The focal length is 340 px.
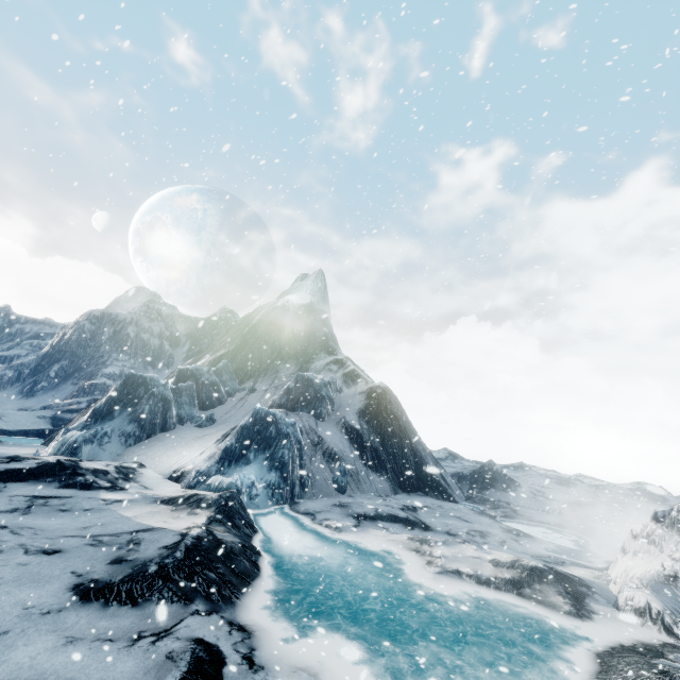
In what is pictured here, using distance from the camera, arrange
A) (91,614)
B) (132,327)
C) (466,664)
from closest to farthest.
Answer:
(91,614), (466,664), (132,327)

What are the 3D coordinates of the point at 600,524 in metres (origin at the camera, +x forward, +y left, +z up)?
(27.64, -21.21, -14.99)

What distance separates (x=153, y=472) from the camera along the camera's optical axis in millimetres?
23922

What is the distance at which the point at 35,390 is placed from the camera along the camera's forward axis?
192 feet

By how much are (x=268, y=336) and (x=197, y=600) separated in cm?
4328

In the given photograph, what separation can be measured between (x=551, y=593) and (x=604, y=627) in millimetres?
1677

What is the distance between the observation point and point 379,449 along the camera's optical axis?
3203 cm

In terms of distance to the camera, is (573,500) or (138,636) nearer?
(138,636)

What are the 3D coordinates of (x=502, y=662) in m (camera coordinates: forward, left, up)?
(8.97, -4.27, -8.51)

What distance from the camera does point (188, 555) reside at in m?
10.3

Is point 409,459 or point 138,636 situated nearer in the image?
point 138,636

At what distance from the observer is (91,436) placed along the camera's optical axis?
86.5ft

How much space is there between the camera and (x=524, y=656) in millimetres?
9375

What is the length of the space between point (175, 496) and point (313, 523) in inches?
287

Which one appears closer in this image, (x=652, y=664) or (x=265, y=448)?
(x=652, y=664)

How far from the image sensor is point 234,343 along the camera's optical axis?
49500 millimetres

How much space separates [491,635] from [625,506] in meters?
46.2

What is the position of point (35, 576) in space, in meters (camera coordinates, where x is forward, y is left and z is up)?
(8.84, 7.91, -6.14)

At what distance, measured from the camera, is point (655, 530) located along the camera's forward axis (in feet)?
50.6

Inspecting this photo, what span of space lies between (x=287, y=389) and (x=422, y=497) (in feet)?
51.8

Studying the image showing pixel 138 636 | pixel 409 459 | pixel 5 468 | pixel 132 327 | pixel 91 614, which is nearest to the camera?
pixel 138 636

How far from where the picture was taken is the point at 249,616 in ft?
29.7

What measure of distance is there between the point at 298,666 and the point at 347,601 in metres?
4.14
